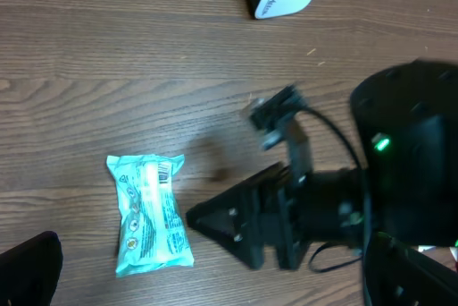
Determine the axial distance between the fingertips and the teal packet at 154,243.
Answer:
~15.8 cm
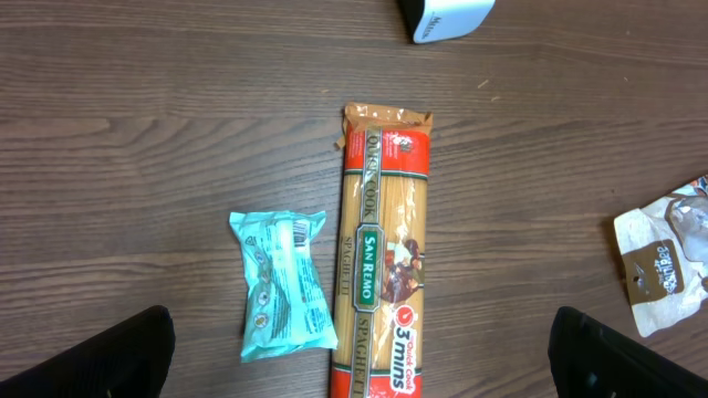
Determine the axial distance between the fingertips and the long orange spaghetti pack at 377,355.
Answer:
~15.0 cm
